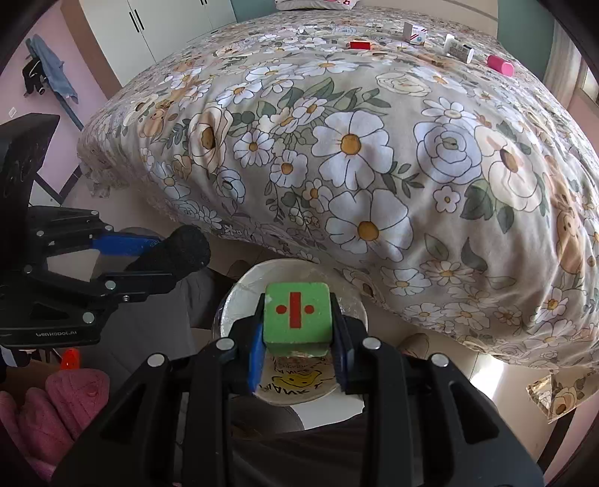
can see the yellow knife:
Nope
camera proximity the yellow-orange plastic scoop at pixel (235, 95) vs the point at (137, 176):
Not in the image
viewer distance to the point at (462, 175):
13.9 cm
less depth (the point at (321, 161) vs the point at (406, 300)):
The point at (321, 161)
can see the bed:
Yep
